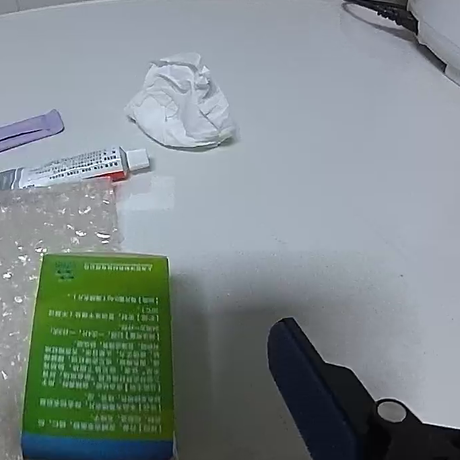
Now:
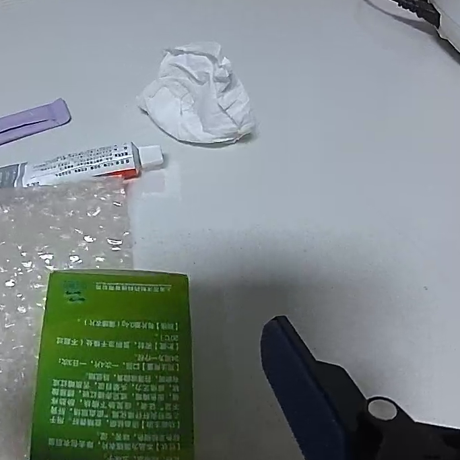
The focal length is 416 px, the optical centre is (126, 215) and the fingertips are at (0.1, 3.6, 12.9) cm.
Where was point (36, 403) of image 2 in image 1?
[29, 370]
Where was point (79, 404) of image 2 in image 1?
[68, 368]
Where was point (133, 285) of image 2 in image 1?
[117, 265]
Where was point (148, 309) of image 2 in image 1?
[131, 285]
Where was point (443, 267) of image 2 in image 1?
[425, 267]
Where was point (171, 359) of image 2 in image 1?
[152, 329]
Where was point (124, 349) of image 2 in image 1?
[110, 320]
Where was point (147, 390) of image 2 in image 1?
[130, 357]
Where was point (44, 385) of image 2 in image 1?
[37, 353]
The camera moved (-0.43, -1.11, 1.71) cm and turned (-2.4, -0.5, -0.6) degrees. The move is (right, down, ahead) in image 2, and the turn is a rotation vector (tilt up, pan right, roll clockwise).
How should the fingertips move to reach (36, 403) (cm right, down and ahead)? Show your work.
In image 1: (29, 370)
Lens distortion: too large to triangulate
Depth ≈ 11.0 cm
Right of the camera ≈ -2.6 cm
Down from the camera ≈ 5.4 cm
From the fingertips = (right, down, depth) - fingertips = (-2.6, 5.4, 11.0) - (0.1, 3.6, 12.9) = (-2.7, 1.8, -1.9) cm
Is that point where the fingertips would close? maybe
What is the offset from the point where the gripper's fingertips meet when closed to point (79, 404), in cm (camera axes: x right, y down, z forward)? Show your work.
In image 1: (68, 368)
Lens distortion: too large to triangulate
Depth ≈ 11.0 cm
Right of the camera ≈ -1.3 cm
Down from the camera ≈ 5.4 cm
From the fingertips = (right, down, depth) - fingertips = (-1.3, 5.4, 11.0) - (0.1, 3.6, 12.9) = (-1.4, 1.8, -1.9) cm
Is that point where the fingertips would close? maybe
